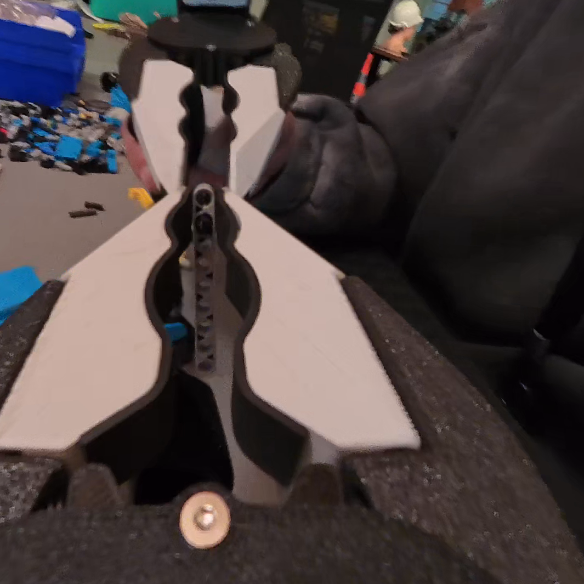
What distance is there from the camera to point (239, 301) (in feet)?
0.356

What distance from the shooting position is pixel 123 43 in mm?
1038

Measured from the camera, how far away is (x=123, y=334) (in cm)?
7.8

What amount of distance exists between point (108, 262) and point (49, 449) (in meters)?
0.044

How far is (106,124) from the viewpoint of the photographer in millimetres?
513

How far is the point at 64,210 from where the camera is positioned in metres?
0.351

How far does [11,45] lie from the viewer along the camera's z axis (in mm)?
453

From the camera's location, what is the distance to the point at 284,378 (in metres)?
0.077

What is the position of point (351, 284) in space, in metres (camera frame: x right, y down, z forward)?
(0.012, -0.003, 0.099)

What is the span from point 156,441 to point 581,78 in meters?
0.321

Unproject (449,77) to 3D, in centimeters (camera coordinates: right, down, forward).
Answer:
(12.9, -18.2, 37.9)

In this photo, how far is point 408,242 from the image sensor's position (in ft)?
1.347

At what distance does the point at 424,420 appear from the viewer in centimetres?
7.5

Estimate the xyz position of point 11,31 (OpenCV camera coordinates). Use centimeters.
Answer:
(-33.4, -31.2, 44.1)
